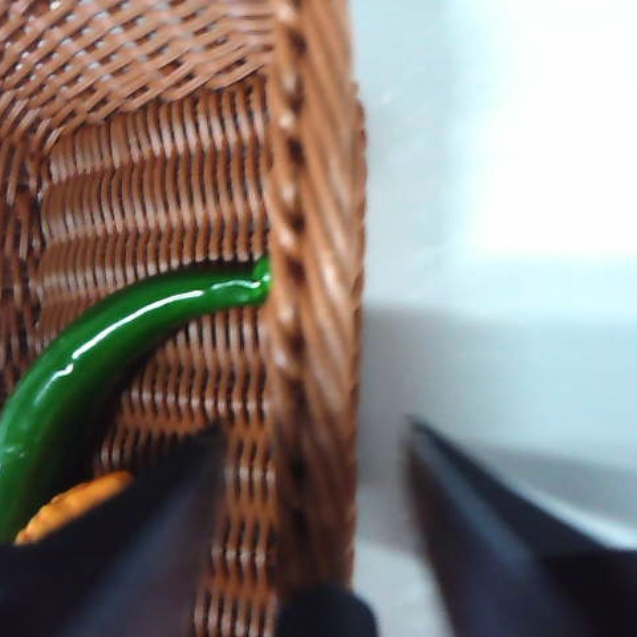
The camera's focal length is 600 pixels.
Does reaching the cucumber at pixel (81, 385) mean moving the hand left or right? Left
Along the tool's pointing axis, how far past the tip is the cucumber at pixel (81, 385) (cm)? 4.6 centimeters
